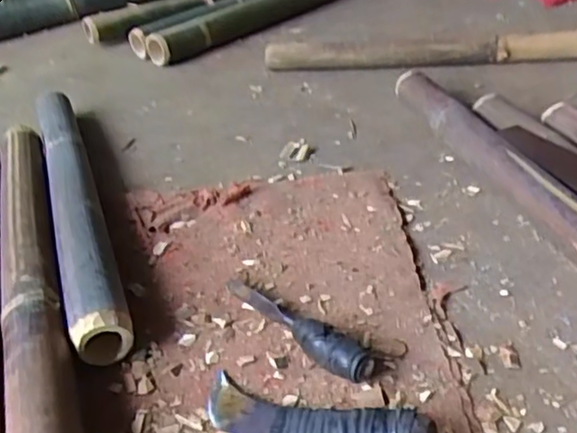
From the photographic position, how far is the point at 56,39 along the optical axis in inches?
55.96

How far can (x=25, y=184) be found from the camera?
817 mm

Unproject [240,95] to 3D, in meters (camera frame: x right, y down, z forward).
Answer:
(-0.088, -0.223, 1.163)

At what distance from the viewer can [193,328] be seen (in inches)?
25.68

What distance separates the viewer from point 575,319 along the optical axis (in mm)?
629

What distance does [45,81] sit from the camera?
1.278 meters

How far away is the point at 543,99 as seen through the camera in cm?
99.2

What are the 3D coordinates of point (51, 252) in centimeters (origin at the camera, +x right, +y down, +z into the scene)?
(-26.1, 3.9, 69.8)

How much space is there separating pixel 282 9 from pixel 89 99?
1.757ft

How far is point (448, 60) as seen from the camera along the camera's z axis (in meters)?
1.124

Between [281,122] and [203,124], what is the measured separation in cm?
13.8

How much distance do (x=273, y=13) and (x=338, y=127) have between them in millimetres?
606

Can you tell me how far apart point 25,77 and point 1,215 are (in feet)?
2.069

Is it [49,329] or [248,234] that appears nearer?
[49,329]

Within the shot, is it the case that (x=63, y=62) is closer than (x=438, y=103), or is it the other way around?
(x=438, y=103)

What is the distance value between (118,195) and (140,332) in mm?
280

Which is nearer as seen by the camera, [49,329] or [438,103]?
[49,329]

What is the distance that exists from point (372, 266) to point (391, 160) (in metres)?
0.234

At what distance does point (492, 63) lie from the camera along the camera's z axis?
43.18 inches

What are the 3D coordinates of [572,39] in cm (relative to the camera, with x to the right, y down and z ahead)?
(49.1, -30.5, 108.9)

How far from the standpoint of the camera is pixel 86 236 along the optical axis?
0.704 metres

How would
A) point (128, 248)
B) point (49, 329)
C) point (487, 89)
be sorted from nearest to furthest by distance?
1. point (49, 329)
2. point (128, 248)
3. point (487, 89)

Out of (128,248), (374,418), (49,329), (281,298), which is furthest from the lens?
(128,248)
